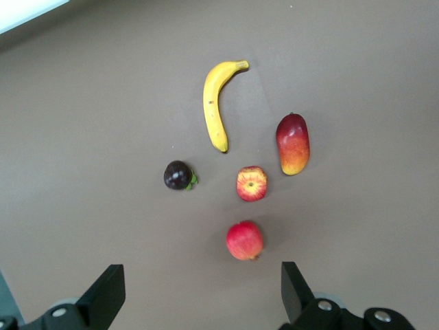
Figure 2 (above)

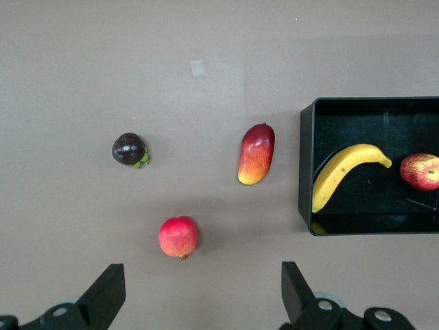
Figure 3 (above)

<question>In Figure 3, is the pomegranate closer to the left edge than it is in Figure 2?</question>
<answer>Yes</answer>
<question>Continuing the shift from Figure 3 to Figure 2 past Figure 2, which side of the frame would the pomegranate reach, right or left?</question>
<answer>Right</answer>
